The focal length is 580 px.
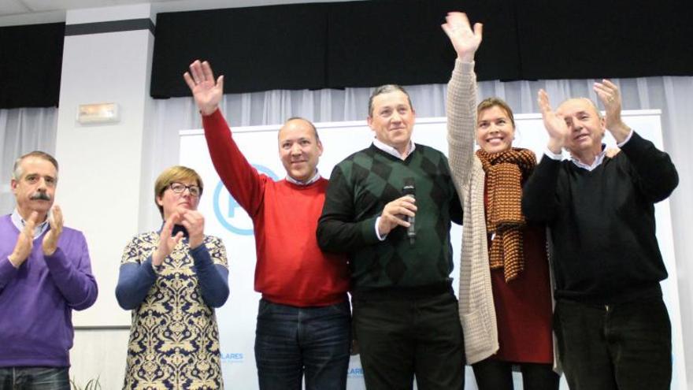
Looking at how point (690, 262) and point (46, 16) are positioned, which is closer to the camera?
point (690, 262)

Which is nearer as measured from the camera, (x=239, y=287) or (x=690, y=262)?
(x=239, y=287)

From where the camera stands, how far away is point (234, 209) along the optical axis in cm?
323

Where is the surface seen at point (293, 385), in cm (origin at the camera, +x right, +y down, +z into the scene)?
(-18, 64, 197)

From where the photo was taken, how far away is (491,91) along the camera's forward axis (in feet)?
13.8

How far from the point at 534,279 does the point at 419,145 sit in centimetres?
62

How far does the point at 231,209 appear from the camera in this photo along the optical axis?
3230 millimetres

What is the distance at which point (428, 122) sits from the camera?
322 cm

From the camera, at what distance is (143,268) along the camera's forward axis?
1.91m

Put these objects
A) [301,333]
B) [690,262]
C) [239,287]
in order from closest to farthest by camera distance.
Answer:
1. [301,333]
2. [239,287]
3. [690,262]

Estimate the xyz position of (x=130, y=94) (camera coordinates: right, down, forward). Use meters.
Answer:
(-1.60, -0.75, 4.33)

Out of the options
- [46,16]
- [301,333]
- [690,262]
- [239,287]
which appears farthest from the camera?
[46,16]

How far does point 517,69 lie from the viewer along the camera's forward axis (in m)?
4.01

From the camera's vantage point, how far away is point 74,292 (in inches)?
79.9

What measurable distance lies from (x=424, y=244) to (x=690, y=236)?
2941 mm

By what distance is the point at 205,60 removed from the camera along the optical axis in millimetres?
4301

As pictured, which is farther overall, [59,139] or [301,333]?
[59,139]

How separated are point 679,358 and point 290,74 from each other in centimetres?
295

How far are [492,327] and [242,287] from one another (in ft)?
5.35

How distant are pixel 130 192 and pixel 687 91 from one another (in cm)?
402

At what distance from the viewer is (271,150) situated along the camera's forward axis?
3303mm

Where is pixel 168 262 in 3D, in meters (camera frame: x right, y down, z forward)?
(-0.61, 0.23, 2.02)

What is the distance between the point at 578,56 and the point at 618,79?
0.41 meters
